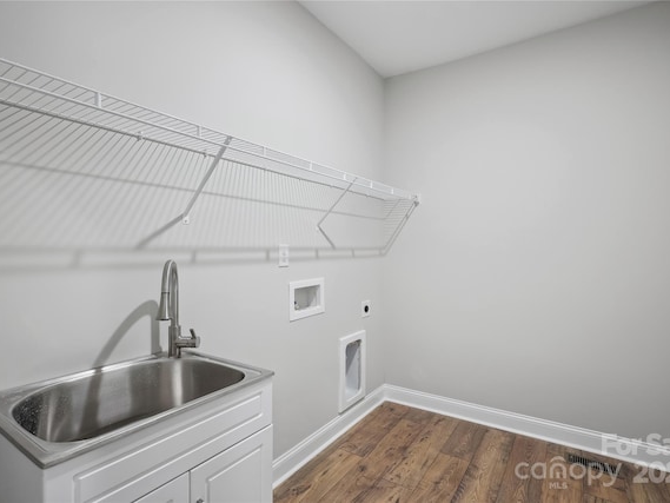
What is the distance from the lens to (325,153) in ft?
7.82

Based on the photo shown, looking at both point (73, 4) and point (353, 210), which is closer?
point (73, 4)

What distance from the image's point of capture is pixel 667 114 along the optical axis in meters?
2.04

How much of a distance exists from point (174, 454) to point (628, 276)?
2.53 m

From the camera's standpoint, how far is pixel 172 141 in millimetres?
1500

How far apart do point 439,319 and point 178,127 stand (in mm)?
2221

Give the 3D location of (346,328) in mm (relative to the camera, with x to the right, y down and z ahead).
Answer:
(87, 547, 2594)

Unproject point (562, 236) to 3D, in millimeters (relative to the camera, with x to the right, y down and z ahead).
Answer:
(1493, -100, 2336)

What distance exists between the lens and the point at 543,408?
2411 millimetres

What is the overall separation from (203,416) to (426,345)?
2127 millimetres

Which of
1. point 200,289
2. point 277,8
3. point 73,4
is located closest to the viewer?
point 73,4

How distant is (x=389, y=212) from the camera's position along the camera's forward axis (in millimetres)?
3065

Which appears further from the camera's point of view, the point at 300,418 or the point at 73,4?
the point at 300,418

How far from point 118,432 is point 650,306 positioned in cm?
268

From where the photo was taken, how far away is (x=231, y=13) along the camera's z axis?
5.79 feet

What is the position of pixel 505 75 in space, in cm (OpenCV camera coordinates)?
(121, -125, 254)

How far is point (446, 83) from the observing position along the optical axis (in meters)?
2.78

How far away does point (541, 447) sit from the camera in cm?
229

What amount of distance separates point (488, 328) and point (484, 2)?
2096mm

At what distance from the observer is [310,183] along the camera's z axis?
2.23 m

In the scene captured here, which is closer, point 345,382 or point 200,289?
point 200,289

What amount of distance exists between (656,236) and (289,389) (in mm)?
2318

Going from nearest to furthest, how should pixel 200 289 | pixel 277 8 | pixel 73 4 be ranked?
pixel 73 4 → pixel 200 289 → pixel 277 8
